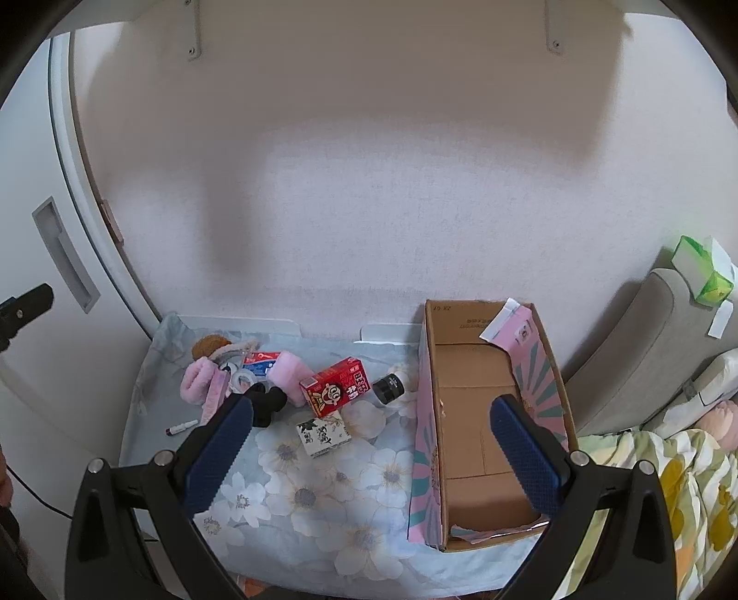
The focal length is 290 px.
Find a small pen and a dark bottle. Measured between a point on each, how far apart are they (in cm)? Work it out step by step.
Small pen: pixel (182, 428), depth ≈ 34.8 cm
Dark bottle: pixel (390, 388), depth ≈ 38.2 cm
Gap across the image ≈ 32.8 cm
Depth gap = 38.2 - 34.8 = 3.4 cm
Total distance = √(gap across the image² + depth gap²) = √(32.8² + 3.4²) = 33.0 cm
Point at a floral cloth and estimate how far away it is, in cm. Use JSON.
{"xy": [323, 508], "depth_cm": 29.2}
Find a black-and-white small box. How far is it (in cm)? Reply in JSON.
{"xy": [323, 434], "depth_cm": 35.5}
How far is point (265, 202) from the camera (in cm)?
29.7
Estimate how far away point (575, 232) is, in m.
0.29
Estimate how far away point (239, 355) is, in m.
0.44
